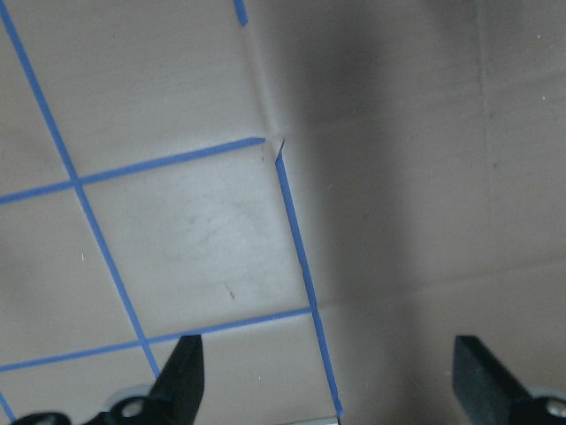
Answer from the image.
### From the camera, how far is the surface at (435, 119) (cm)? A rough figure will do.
Roughly 46 cm.

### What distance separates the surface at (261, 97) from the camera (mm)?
Roughly 455 mm.

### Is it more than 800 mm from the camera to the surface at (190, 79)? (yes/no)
No.

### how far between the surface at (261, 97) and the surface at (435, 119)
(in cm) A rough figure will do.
Roughly 20 cm.

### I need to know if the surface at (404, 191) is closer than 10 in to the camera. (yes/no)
No.

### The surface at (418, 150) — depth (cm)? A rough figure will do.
Roughly 48 cm.

